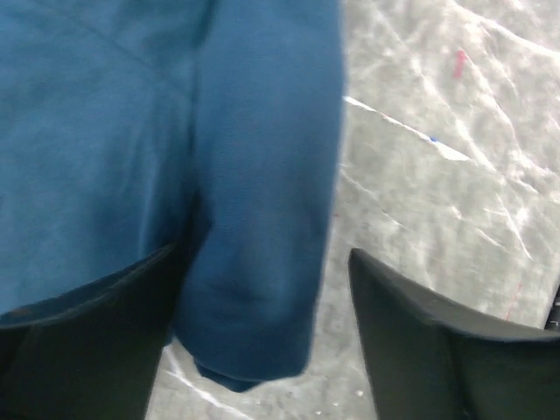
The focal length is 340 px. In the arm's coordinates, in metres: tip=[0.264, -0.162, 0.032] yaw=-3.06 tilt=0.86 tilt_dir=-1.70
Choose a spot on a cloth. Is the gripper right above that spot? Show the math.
Cloth: at (144, 105)
Going straight down, the gripper lands at: (265, 252)
Error right in the image ≈ -0.051 m
Error up in the image ≈ 0.063 m
Image right, in the arm's axes = (cos(yaw), sin(yaw)) = (cos(-3.06), sin(-3.06)) = (-0.997, -0.082)
Image up, in the arm's axes = (-sin(yaw), cos(yaw)) = (0.082, -0.997)
Move = error right * image right + error up * image up = -0.051 * (-0.997, -0.082) + 0.063 * (0.082, -0.997) = (0.056, -0.059) m
New position = tip + move = (0.264, -0.162) + (0.056, -0.059) = (0.320, -0.221) m
Length of the move = sqrt(0.056^2 + (-0.059)^2) = 0.081 m
Lined up (within 0.02 m)? 0.081 >= 0.02, so no
